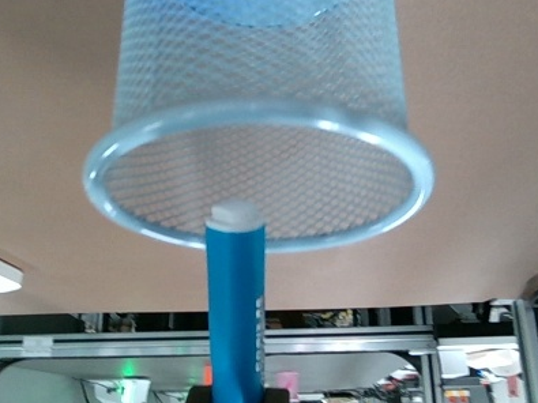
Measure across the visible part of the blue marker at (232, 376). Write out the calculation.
Actual size ≈ 1.3 cm
Endpoints: (213, 376), (262, 376)
Size in the image = 262 − 213 = 49 px
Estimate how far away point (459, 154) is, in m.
0.322
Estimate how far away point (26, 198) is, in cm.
36.7
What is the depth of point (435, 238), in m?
0.472
